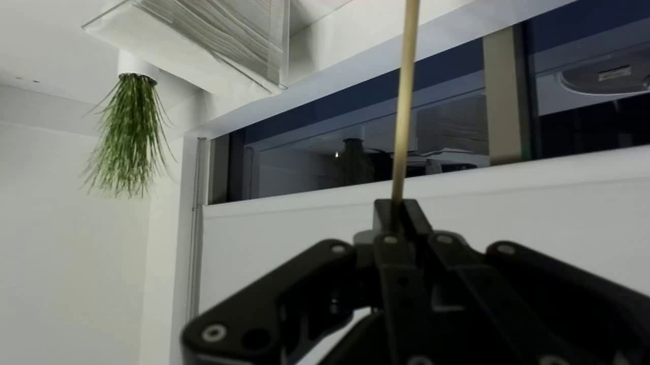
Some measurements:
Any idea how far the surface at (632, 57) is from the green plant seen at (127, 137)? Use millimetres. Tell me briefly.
distance from the surface at (632, 57) to the green plant seen at (127, 137) is roughly 908 mm
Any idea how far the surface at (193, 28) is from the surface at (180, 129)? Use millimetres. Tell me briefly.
distance from the surface at (193, 28) to the surface at (180, 129) is roughly 685 mm
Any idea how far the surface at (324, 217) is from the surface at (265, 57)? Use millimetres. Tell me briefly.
distance from the surface at (324, 217) to the surface at (265, 57) is roughly 326 mm
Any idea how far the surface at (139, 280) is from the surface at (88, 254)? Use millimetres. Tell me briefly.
distance from the surface at (139, 280) to the surface at (88, 254) is roughly 160 mm
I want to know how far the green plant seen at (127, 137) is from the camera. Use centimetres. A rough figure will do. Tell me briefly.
From the viewpoint of this photo, the green plant seen at (127, 137) is 75 cm away.
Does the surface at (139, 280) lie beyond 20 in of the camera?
yes
